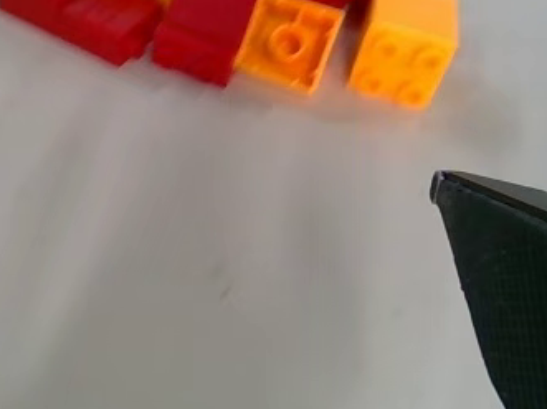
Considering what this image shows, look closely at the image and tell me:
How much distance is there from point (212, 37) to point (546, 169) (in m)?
0.12

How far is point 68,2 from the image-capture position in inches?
8.77

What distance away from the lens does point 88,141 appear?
0.684 ft

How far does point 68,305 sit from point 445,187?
0.348 ft

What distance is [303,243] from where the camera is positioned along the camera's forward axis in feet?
0.65

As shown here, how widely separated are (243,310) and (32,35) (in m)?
0.14

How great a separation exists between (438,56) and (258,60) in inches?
2.46

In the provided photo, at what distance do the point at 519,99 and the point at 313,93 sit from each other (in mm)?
83

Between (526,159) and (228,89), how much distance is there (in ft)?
0.35

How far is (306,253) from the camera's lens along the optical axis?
0.20 metres

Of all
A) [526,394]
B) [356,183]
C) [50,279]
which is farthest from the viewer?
[356,183]

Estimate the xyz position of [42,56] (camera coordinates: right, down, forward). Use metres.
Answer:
(-0.085, -0.055, 0.230)

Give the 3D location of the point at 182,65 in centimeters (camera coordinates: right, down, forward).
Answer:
(-3.3, -5.0, 23.1)

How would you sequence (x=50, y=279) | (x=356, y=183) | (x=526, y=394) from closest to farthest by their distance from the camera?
1. (x=526, y=394)
2. (x=50, y=279)
3. (x=356, y=183)

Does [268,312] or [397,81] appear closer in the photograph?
[268,312]

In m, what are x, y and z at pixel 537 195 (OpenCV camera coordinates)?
(0.033, -0.001, 0.088)

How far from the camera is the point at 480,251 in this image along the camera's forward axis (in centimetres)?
9.7

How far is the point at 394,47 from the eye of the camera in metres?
0.23

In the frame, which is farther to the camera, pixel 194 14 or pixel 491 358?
pixel 194 14

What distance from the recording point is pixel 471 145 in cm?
24.2

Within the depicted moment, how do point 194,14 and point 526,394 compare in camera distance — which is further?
point 194,14

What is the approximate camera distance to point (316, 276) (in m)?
0.19

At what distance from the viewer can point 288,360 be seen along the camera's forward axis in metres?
0.17
